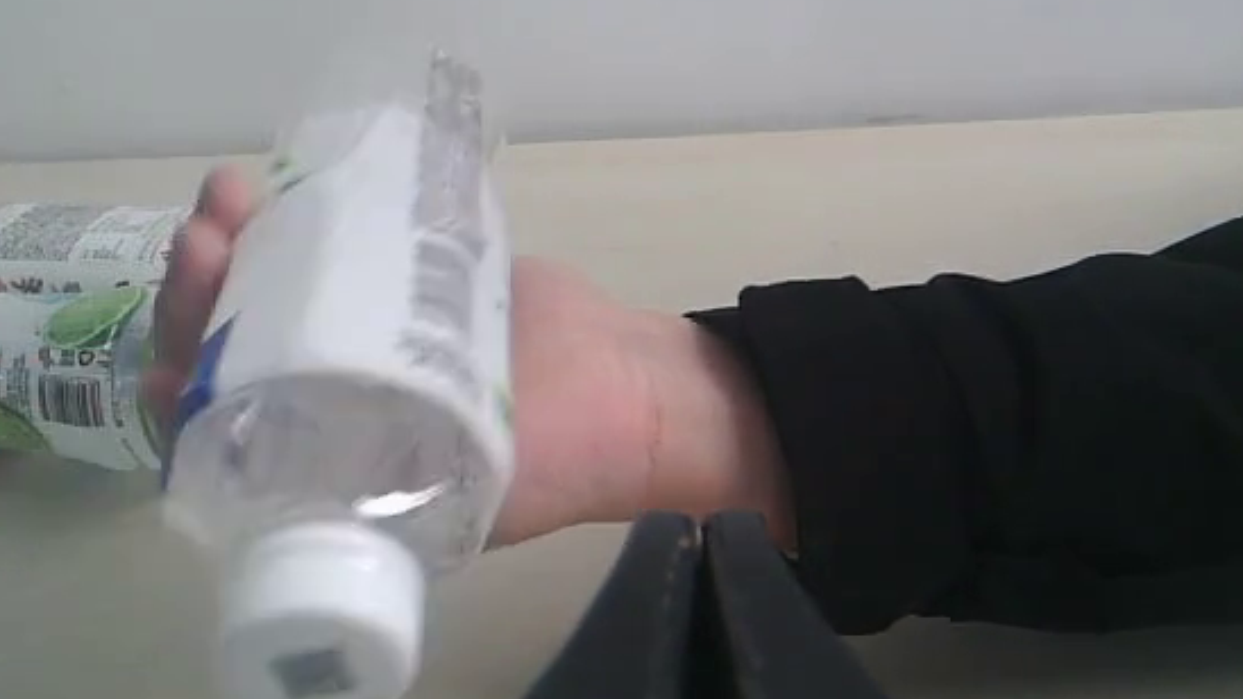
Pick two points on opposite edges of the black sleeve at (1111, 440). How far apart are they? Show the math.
True size ≈ 9.3 cm
Opposite edges: (1069, 266), (1155, 623)
Size in pixels = √((1155 − 1069)² + (623 − 266)²) = 367 px
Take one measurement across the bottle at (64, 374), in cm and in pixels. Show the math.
True size ≈ 5.9 cm
Opposite edges: (64, 293), (64, 455)
Size in pixels = 455 − 293 = 162 px
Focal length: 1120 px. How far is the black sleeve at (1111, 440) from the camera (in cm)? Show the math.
Distance = focal length × true size ÷ size in pixels = 1120 × 9.3 ÷ 367 = 28.4 cm
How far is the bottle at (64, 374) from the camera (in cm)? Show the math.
Distance = focal length × true size ÷ size in pixels = 1120 × 5.9 ÷ 162 = 40.8 cm
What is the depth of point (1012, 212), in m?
0.57
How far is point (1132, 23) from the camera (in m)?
0.65
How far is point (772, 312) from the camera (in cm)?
27.8
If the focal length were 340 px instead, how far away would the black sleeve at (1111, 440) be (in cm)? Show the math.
Distance = focal length × true size ÷ size in pixels = 340 × 9.3 ÷ 367 = 8.6 cm
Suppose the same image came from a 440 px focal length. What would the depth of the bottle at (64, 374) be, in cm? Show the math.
Distance = focal length × true size ÷ size in pixels = 440 × 5.9 ÷ 162 = 16.0 cm
